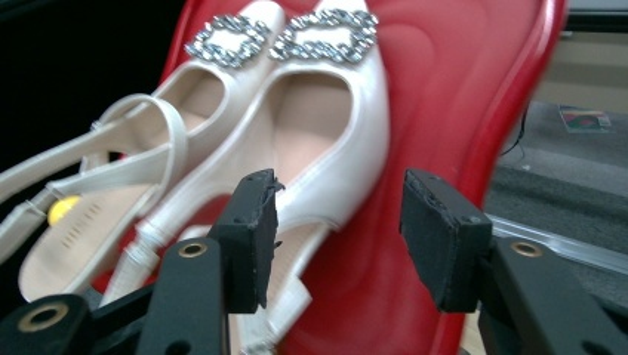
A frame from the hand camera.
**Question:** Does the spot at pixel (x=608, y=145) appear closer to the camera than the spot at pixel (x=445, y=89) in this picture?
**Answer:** no

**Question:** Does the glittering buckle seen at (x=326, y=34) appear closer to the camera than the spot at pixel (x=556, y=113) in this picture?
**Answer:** yes

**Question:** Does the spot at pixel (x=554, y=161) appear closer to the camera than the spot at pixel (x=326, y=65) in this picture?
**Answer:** no

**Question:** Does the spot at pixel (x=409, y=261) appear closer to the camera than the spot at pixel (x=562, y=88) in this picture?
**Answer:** yes

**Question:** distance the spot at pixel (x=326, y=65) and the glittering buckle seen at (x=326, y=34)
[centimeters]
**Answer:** Taking depth into account, the spot at pixel (x=326, y=65) and the glittering buckle seen at (x=326, y=34) are 2.3 centimetres apart.

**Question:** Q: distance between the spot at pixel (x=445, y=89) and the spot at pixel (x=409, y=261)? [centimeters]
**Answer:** The 3D distance between the spot at pixel (x=445, y=89) and the spot at pixel (x=409, y=261) comes to 9.8 centimetres.

